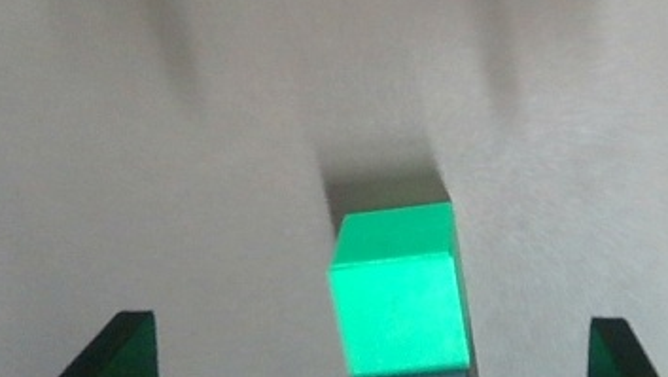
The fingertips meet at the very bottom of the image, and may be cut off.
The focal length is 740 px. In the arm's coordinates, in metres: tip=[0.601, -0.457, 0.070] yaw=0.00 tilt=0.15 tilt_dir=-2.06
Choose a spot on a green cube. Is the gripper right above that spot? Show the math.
Green cube: at (400, 315)
Where the gripper would land: (377, 349)
Error right in the picture ≈ 0.005 m
Error up in the picture ≈ 0.009 m
Picture right, in the arm's axes = (cos(yaw), sin(yaw)) = (cos(0.00), sin(0.00)) = (1.000, 0.000)
Picture up, in the arm's axes = (-sin(yaw), cos(yaw)) = (0.000, 1.000)
Move = error right × picture right + error up × picture up = 0.005 × (1.000, 0.000) + 0.009 × (0.000, 1.000) = (0.005, 0.009) m
Target = tip + move = (0.601, -0.457) + (0.005, 0.009) = (0.606, -0.448) m
Length of the move = √(0.005² + 0.009²) = 0.010 m
Lined up (within 0.02 m)? 0.010 < 0.02, so yes
